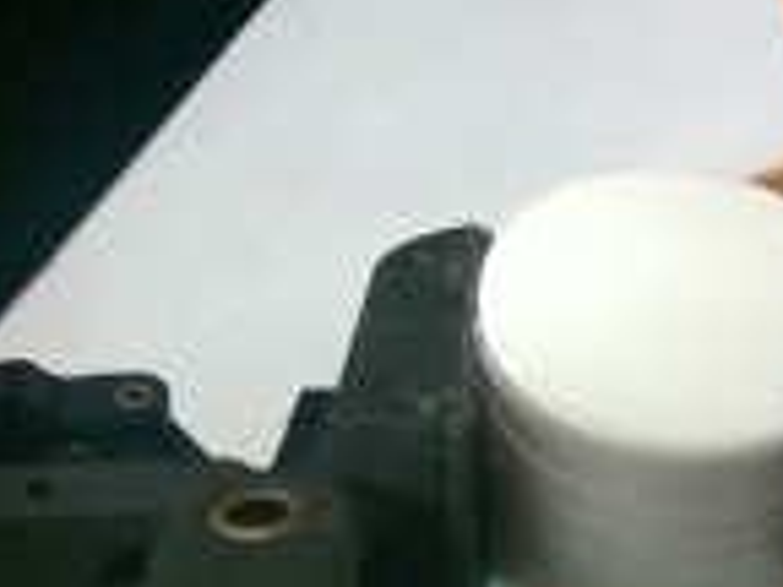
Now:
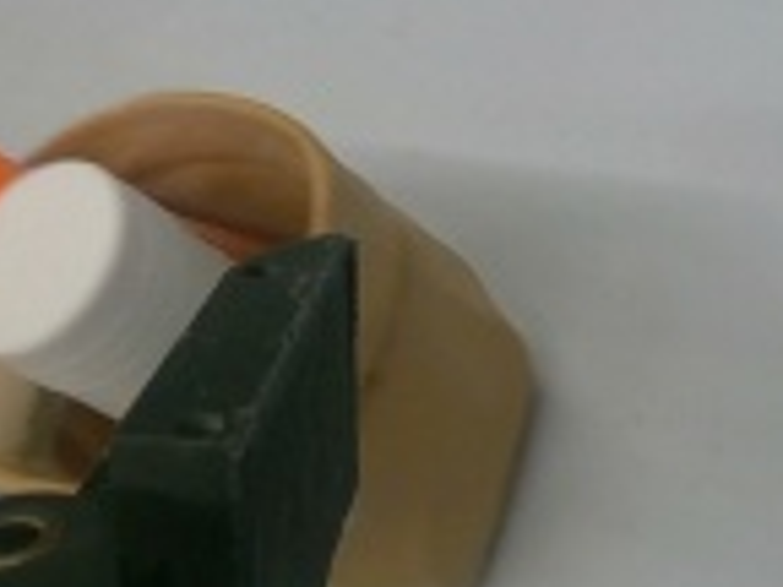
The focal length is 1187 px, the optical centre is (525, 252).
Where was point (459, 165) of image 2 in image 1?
out of view
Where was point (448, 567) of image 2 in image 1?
out of view
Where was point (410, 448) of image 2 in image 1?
out of view
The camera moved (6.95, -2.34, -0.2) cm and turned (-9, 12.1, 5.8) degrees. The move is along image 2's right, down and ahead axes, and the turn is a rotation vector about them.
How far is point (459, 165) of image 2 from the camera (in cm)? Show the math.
Same point in image 1: out of view, so can't triangulate
Depth by eye ~ 25.7 cm
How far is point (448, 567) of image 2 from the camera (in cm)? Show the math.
Same point in image 1: out of view, so can't triangulate
Depth by eye ~ 19.5 cm
